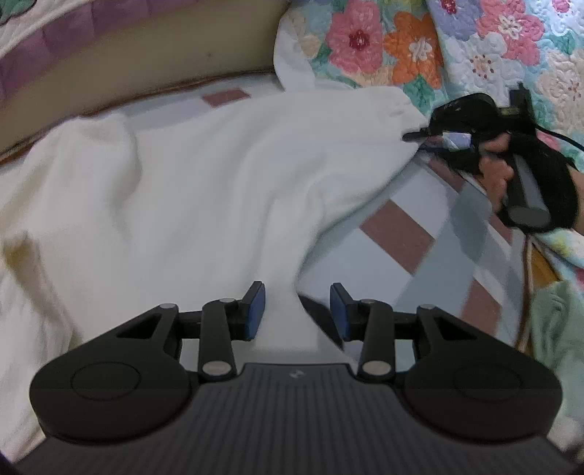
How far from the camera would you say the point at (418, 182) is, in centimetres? 29.8 centimetres
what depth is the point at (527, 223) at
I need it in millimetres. 186 millimetres
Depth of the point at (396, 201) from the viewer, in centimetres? 26.5 centimetres
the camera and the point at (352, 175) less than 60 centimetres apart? Yes
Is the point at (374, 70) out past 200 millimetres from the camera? Yes
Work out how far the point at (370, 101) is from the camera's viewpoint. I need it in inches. 15.0 inches
